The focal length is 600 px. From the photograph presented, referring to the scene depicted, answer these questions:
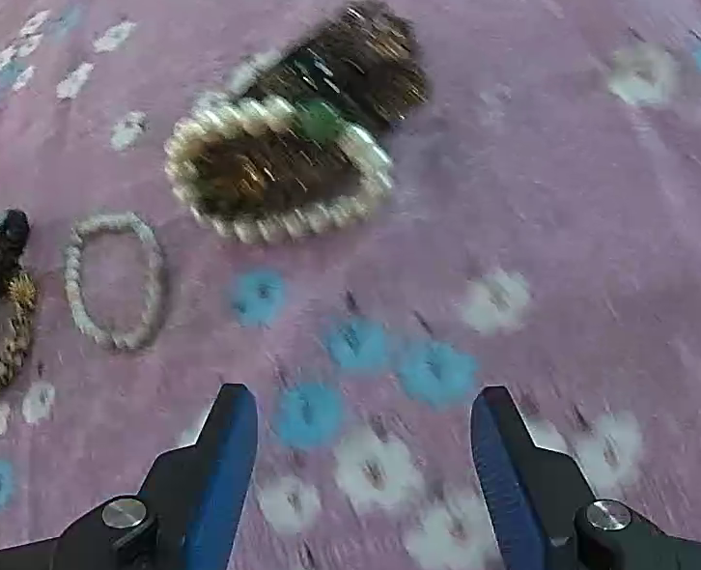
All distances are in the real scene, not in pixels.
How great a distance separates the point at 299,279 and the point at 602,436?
0.357 ft

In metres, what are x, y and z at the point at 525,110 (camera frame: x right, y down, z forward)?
(0.061, -0.060, 0.193)

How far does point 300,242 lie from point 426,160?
0.05m

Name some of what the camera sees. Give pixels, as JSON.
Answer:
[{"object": "pearl bracelet", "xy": [114, 282]}]

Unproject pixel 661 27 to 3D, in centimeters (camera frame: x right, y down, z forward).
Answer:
(11.6, -9.4, 18.4)

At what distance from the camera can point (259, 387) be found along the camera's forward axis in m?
0.19

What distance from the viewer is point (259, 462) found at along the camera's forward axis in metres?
0.18

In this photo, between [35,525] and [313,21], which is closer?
[35,525]

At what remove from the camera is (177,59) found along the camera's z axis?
272 millimetres

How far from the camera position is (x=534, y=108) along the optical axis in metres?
0.19

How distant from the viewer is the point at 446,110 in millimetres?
204

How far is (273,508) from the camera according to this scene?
0.17 metres

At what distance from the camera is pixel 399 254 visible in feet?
0.62

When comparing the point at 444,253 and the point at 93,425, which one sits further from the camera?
the point at 93,425

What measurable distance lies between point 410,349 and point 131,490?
0.363 ft

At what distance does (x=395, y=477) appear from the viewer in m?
0.17

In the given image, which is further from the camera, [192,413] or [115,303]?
[115,303]

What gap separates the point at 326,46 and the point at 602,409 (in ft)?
0.45
